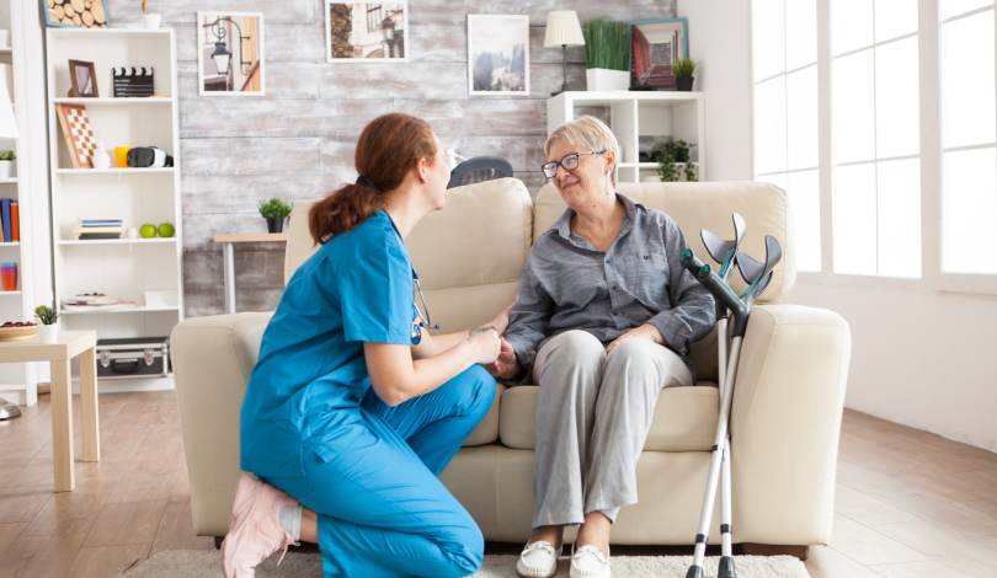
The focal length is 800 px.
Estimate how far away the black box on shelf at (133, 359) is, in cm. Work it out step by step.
Endpoints: (96, 357), (168, 356)
Actual span ≈ 38.6 cm
Span in pixels = √((168 − 96)² + (357 − 356)²) = 72 px
Distance from the camera = focal length × actual span / span in pixels = 800 × 38.6 / 72 = 428.9 cm
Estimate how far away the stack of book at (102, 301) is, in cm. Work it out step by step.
Endpoints: (61, 305), (134, 301)
Actual span ≈ 39.4 cm
Span in pixels = √((134 − 61)² + (305 − 301)²) = 73 px
Distance from the camera = focal length × actual span / span in pixels = 800 × 39.4 / 73 = 431.8 cm
